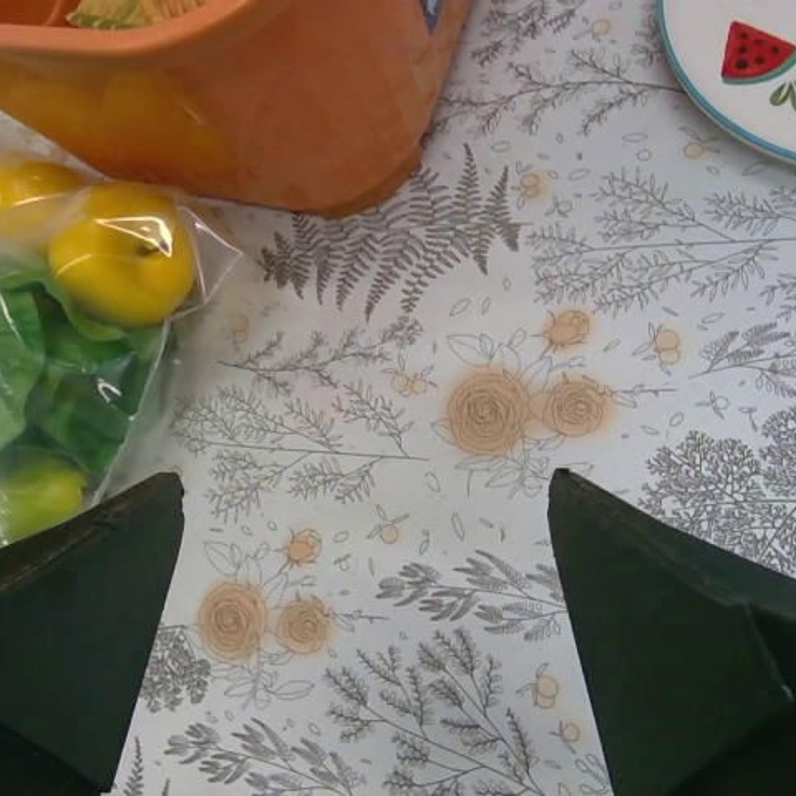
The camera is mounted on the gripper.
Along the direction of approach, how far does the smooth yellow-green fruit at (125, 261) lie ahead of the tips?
Estimated 0.185 m.

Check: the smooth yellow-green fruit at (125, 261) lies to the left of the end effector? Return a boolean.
True

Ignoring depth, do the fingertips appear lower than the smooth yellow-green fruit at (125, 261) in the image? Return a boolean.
True.

